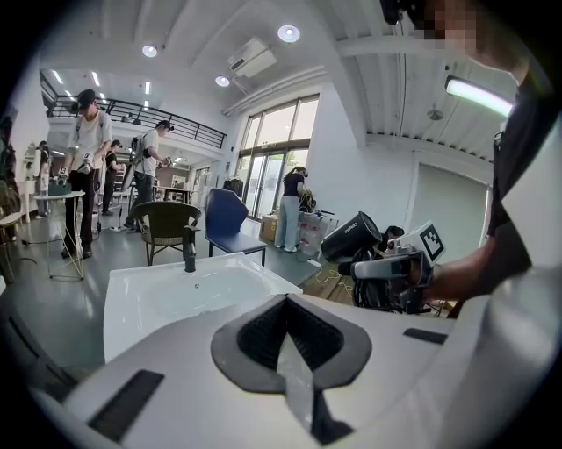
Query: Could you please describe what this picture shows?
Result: A wide-angle view from a gripper shows a white sink with a dark faucet in a bright, high-ceilinged room, with chairs, several people standing in the background and a person close by on the right holding a device.
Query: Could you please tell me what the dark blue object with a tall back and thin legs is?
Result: It is a chair.
Query: For the point at (351, 238) and the faucet at (190, 247), which is farther from the camera?
Result: the faucet
